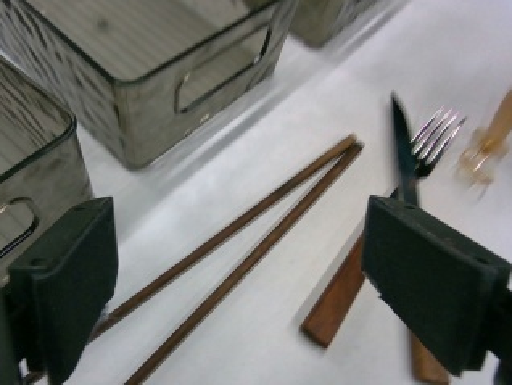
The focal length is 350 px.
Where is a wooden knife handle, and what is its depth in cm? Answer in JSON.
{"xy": [327, 314], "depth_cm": 18.5}
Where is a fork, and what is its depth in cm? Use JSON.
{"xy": [432, 140], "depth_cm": 26.9}
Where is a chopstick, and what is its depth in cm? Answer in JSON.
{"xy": [329, 178], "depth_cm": 23.8}
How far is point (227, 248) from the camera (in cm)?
20.8
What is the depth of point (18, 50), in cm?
23.4
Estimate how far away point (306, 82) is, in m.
0.285
